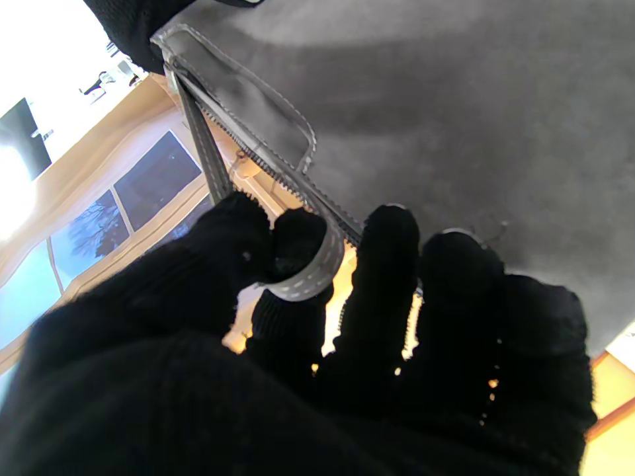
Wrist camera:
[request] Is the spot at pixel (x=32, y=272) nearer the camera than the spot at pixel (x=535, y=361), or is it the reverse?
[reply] The spot at pixel (x=535, y=361).
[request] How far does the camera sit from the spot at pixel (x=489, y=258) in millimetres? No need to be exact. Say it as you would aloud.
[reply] Ninety-five millimetres.
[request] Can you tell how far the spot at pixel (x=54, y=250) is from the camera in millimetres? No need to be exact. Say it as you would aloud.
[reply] Nine hundred eleven millimetres.
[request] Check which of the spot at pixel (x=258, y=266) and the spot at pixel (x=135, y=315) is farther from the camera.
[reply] The spot at pixel (x=258, y=266).
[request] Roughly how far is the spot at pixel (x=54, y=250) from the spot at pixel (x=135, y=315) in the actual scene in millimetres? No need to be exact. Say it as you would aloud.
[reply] One thousand sixty-one millimetres.
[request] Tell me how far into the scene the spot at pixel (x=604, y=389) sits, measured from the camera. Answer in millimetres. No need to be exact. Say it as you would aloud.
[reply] Four hundred fifty-eight millimetres.
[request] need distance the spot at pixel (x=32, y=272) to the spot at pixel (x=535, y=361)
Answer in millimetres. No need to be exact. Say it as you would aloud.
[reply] One thousand one hundred twenty-eight millimetres.
